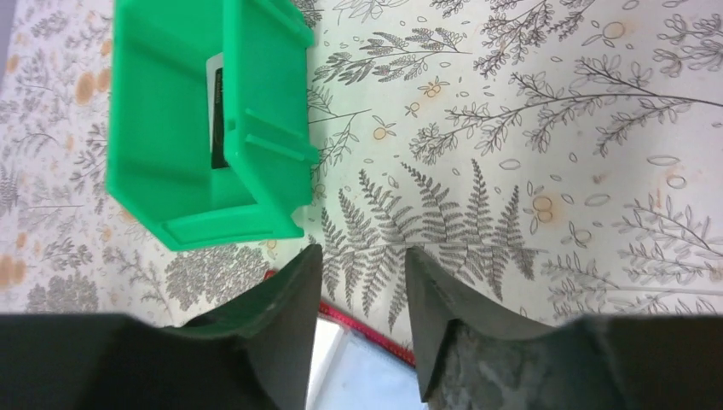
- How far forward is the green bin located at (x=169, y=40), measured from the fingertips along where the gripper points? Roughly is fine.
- 8 inches
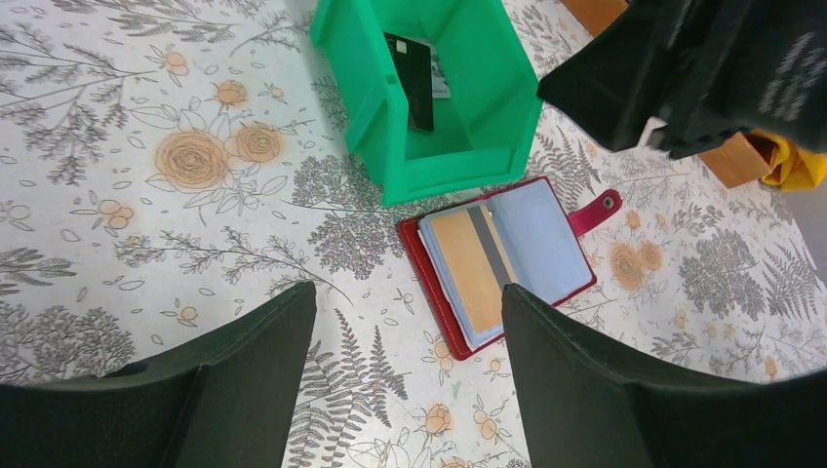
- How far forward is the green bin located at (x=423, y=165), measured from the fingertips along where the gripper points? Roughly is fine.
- 5 inches
